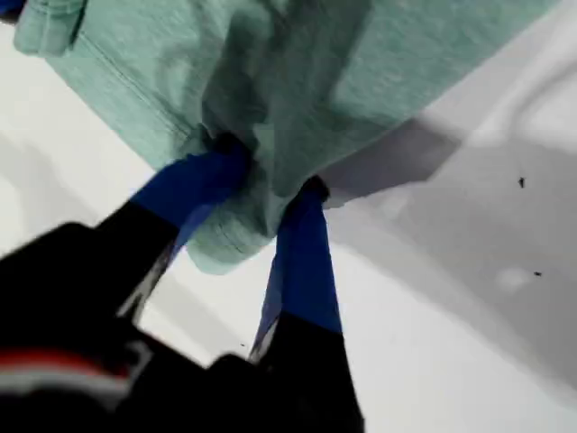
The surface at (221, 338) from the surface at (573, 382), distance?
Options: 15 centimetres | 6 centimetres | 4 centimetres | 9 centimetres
15 centimetres
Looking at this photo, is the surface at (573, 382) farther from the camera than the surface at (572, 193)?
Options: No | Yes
Yes
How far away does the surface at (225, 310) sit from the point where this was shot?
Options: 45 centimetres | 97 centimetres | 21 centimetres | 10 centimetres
21 centimetres
